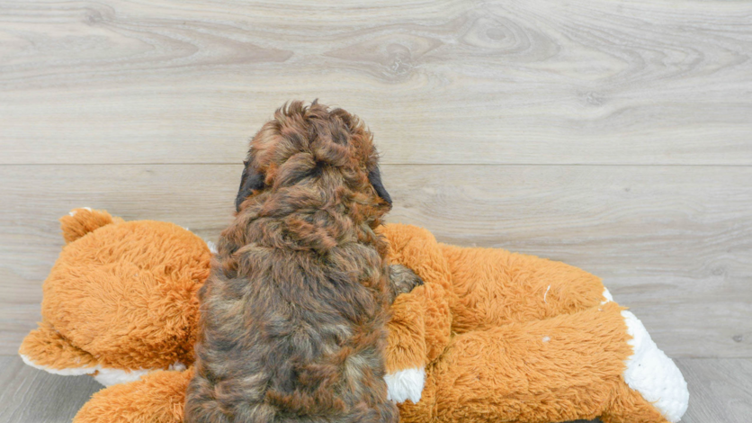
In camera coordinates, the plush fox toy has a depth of 63.6 cm.
